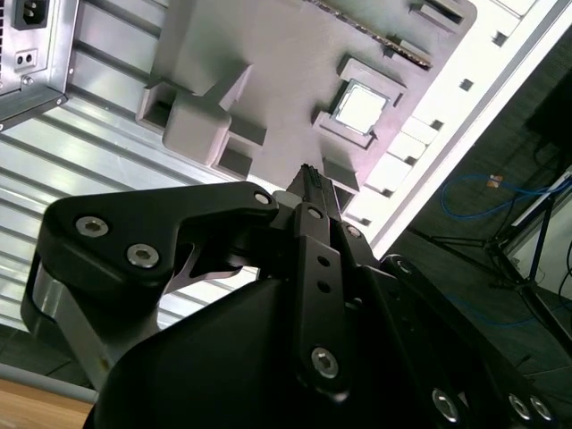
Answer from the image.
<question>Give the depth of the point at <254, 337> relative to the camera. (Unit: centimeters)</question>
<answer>7.3cm</answer>
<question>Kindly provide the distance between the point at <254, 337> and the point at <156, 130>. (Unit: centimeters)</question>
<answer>25.4cm</answer>
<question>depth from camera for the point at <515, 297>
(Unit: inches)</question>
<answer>60.7in</answer>
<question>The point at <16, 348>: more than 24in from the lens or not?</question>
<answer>Yes</answer>
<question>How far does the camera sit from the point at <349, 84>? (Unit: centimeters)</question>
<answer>28.9cm</answer>
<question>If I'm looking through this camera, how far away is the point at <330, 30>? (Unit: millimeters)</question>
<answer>279mm</answer>
